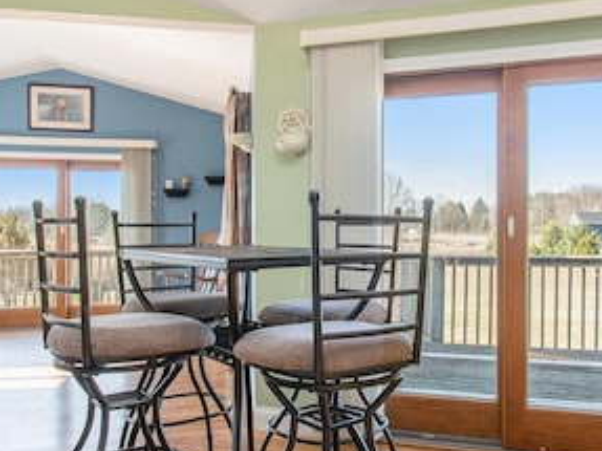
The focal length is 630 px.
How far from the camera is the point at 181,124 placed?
7.05m

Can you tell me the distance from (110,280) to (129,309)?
191 inches

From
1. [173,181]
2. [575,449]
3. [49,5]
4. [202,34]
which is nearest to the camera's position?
[575,449]

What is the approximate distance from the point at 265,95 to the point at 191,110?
3736mm

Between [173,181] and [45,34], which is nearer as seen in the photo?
[45,34]

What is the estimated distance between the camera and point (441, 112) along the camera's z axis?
3208 mm

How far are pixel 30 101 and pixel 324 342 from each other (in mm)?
6238

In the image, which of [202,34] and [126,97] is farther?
[126,97]

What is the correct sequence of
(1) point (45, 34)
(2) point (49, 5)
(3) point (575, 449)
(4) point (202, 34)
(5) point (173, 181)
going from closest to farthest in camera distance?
1. (3) point (575, 449)
2. (2) point (49, 5)
3. (4) point (202, 34)
4. (1) point (45, 34)
5. (5) point (173, 181)

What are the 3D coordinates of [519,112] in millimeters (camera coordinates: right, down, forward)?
(1077, -558, 2973)

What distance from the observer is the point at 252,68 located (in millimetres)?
3589

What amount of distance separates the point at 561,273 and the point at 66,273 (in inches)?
214

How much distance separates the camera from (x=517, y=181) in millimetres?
2998

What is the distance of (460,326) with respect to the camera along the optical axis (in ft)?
10.6

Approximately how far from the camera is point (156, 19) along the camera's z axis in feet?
11.4

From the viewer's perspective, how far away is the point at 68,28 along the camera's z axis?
205 inches

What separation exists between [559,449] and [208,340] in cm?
186

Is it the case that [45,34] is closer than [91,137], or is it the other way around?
[45,34]

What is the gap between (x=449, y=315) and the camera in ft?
10.6

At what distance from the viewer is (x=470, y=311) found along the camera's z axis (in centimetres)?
320

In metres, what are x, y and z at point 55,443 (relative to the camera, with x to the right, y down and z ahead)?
(-1.23, 1.11, 3.47)

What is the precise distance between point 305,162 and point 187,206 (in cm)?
383

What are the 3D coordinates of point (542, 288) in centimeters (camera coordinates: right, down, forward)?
(119, 30, 301)
